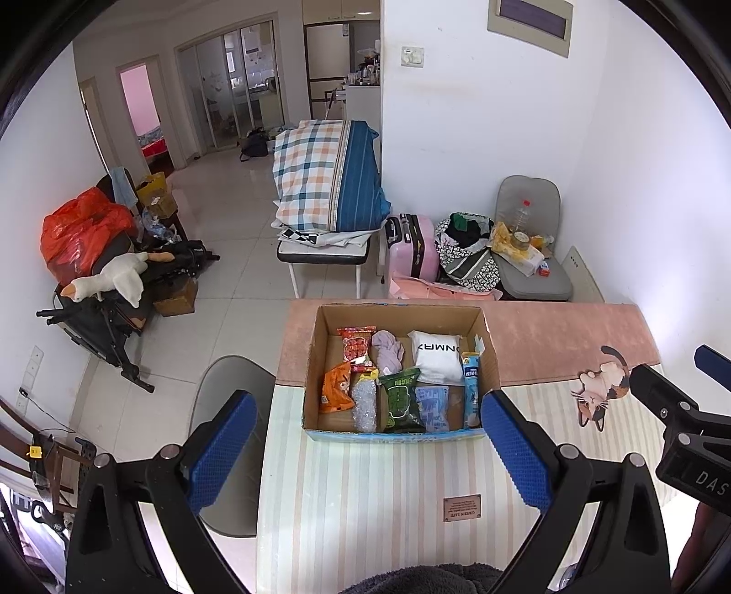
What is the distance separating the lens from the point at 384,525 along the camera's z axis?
15.50 inches

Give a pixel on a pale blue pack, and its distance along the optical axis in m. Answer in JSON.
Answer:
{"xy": [432, 407], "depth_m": 0.484}

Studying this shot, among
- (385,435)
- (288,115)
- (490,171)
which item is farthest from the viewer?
(288,115)

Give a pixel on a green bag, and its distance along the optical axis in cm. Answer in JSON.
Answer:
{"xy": [401, 402], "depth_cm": 48.4}

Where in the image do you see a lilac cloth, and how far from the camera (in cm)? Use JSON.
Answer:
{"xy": [387, 351], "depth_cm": 56.4}

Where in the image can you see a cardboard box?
[398, 432]

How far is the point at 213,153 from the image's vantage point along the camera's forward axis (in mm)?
3478

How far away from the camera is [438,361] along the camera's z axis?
528 millimetres

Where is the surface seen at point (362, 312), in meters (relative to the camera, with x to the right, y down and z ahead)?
(-0.009, 0.005, 0.571)

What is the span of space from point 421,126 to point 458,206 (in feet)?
1.496

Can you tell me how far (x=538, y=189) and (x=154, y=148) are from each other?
554.9 cm

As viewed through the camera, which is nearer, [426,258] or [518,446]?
[518,446]

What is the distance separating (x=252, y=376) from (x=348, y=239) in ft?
2.731

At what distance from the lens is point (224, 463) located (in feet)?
0.261

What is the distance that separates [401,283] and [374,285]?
0.466 metres

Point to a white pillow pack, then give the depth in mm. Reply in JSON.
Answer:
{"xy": [437, 357], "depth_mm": 531}

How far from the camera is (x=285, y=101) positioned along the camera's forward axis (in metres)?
2.889

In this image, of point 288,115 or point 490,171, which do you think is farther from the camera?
point 288,115

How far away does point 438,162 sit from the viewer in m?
1.120

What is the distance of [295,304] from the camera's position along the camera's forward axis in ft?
2.276

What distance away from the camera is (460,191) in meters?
1.228

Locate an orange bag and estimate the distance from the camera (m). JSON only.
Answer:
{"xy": [336, 389], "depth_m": 0.501}

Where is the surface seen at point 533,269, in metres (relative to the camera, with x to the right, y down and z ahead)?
(0.765, -0.187, 1.121)
